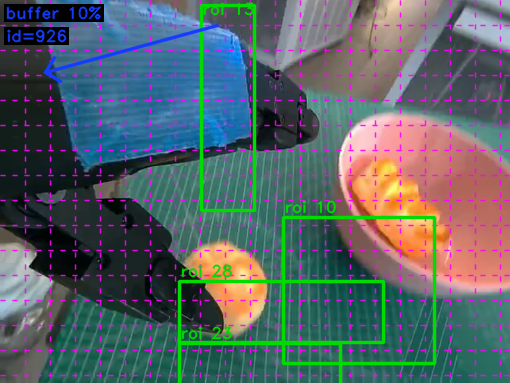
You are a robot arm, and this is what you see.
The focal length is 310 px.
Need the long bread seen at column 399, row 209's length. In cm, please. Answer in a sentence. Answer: I'd put the long bread seen at column 399, row 209 at 10.4cm.
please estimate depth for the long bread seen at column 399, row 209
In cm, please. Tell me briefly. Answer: Depth: 30.0cm.
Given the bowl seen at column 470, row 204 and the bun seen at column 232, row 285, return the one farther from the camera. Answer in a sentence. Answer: I think the bowl.
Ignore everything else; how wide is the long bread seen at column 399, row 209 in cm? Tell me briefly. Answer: 5.5cm
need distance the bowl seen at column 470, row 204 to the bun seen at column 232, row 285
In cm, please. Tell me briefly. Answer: Around 27.1cm, point to point.
